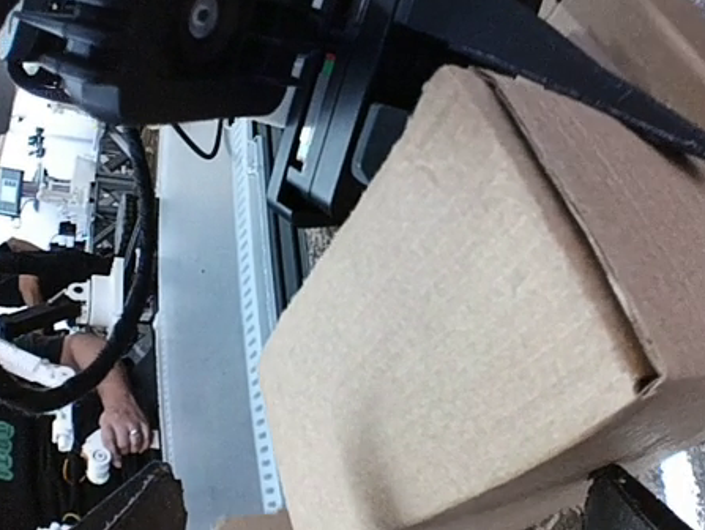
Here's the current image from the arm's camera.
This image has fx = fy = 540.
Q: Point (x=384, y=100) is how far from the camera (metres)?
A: 0.126 m
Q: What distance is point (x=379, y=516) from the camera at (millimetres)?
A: 88 mm
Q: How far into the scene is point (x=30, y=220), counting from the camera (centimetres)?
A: 311.5 cm
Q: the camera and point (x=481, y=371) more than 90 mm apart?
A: no
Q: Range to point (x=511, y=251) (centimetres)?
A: 6.7 cm
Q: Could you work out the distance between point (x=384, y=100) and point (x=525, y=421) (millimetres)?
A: 87 mm
